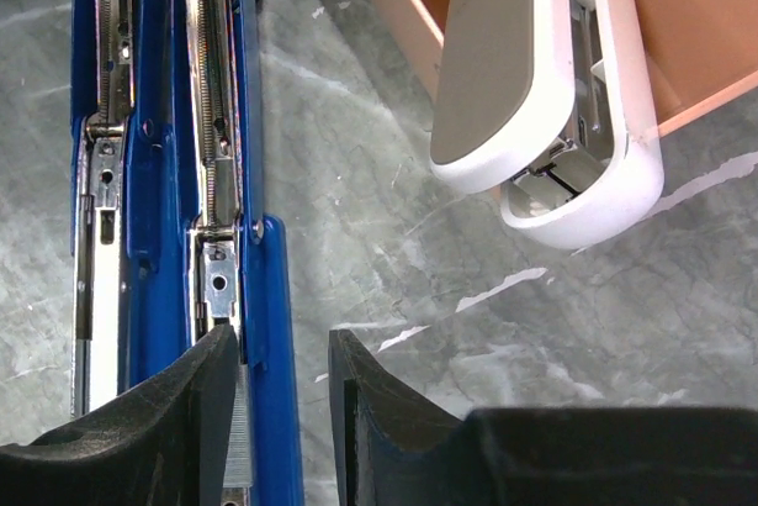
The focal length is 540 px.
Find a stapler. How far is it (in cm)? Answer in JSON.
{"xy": [545, 115], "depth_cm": 8.9}
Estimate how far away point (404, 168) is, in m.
0.18
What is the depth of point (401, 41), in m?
0.17
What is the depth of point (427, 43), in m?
0.14
